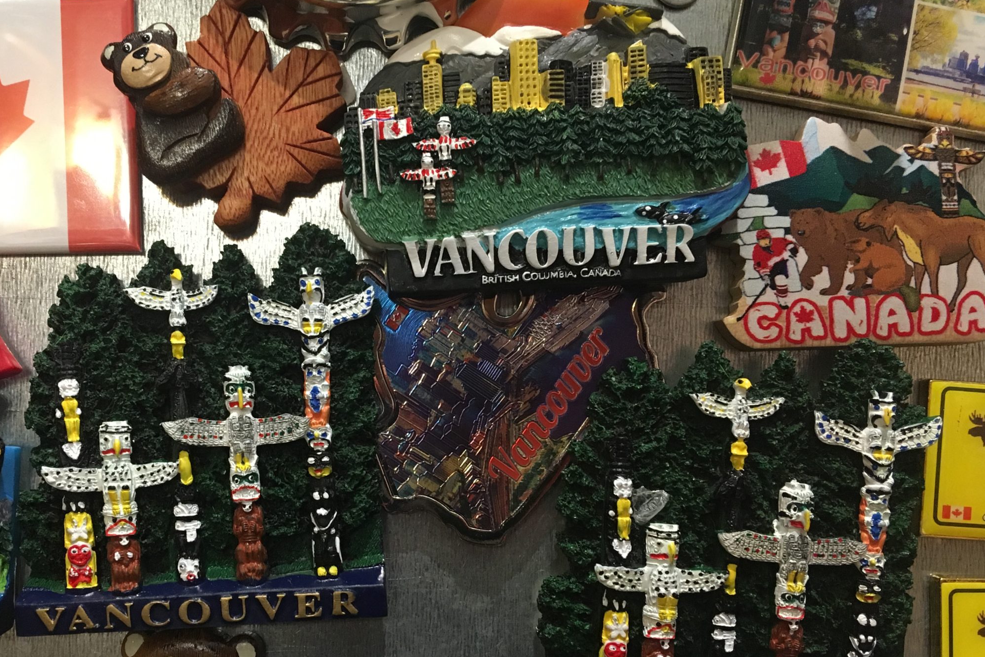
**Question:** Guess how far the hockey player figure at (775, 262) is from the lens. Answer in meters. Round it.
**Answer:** 0.16 m

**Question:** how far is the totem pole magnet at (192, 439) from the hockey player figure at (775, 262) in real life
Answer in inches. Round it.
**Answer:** 4 in

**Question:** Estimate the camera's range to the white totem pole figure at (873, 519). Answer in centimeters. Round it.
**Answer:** 15 cm

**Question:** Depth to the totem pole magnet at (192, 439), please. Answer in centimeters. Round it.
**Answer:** 15 cm

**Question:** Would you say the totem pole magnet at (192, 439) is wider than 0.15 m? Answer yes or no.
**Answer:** no

